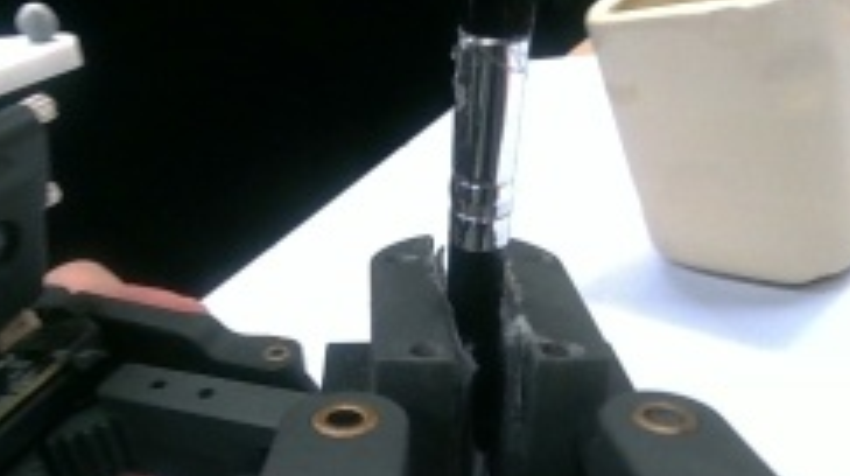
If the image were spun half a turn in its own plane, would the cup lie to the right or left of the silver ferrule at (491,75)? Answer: left
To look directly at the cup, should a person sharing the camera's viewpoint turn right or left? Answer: right
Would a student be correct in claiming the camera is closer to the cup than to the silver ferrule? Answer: no
